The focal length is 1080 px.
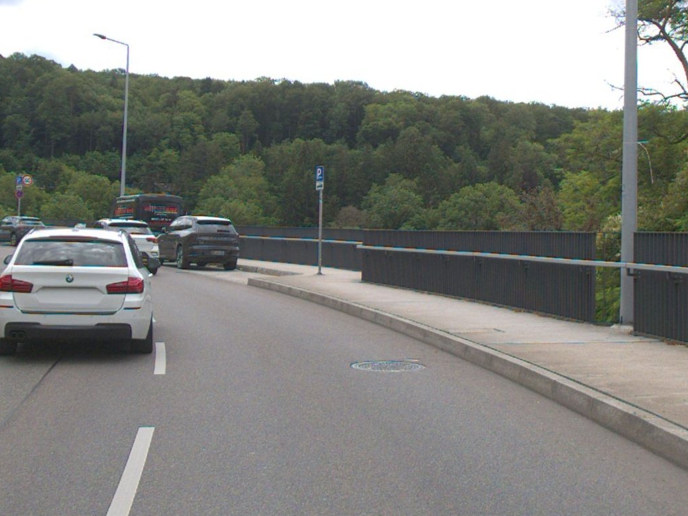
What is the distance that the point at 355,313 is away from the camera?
63.5 ft

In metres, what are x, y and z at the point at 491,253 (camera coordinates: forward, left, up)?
(19.80, -2.72, 0.08)

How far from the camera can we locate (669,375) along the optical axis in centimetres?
1010

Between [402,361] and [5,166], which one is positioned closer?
[402,361]

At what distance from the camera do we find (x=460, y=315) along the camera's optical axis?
1697cm

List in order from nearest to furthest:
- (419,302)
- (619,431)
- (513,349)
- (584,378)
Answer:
(619,431) < (584,378) < (513,349) < (419,302)

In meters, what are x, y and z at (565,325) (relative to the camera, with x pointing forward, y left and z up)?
(15.34, -3.15, -0.91)

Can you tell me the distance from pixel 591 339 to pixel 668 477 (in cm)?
666

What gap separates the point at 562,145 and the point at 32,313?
52.7ft

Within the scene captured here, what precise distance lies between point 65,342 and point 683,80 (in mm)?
18215

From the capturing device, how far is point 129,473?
6842mm

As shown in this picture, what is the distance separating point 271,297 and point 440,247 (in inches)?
151

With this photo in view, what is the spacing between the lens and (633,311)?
15.0 meters

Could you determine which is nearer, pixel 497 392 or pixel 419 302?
pixel 497 392

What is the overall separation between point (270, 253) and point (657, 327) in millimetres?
29546

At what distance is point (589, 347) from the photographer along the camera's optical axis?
40.6ft

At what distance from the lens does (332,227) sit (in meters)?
37.4

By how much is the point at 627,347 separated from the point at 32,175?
52.1 meters

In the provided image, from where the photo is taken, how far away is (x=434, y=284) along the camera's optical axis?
2336 centimetres

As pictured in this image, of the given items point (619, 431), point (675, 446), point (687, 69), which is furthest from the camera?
point (687, 69)

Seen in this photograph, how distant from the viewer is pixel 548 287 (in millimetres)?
17468

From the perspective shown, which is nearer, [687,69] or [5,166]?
[687,69]

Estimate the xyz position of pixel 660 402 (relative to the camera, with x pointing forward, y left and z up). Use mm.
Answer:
(8572, -2523, -1096)
